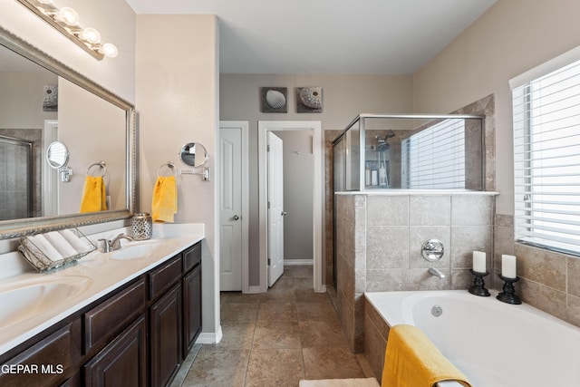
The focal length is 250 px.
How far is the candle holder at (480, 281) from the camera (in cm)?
175.3
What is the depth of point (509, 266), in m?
1.603
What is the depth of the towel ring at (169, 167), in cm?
197.1
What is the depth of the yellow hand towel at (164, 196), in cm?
186.2
